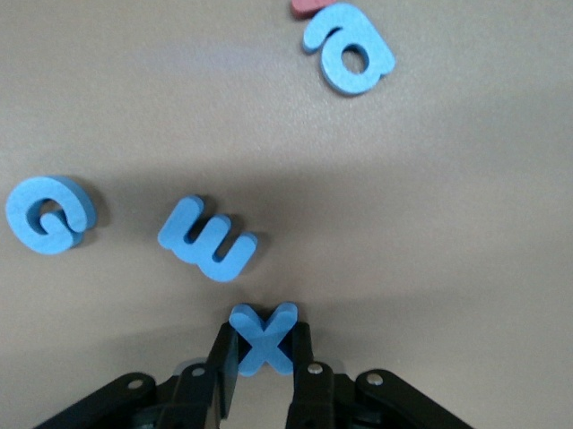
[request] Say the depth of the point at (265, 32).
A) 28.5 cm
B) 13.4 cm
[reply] B)
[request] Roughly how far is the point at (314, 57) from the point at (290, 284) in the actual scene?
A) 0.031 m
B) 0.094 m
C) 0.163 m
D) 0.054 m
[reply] B)
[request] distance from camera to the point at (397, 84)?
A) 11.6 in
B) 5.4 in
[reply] B)
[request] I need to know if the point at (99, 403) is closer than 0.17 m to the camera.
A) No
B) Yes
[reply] B)
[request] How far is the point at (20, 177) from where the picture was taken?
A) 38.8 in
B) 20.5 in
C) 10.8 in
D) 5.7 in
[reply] D)
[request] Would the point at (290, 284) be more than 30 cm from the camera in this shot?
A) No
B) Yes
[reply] A)
